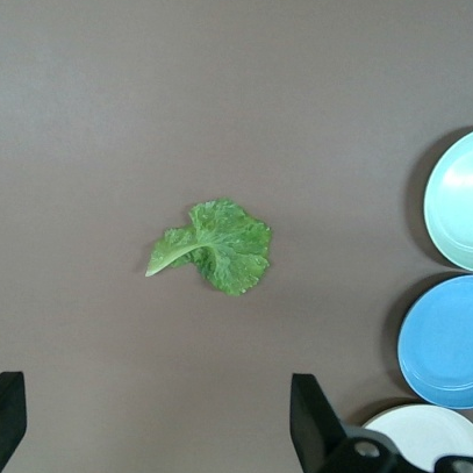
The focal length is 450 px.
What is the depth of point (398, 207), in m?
0.618
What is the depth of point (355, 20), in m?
0.579
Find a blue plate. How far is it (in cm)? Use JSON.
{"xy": [467, 335], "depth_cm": 64.0}
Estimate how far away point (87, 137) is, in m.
0.592
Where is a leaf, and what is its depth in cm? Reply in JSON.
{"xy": [224, 242], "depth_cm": 60.1}
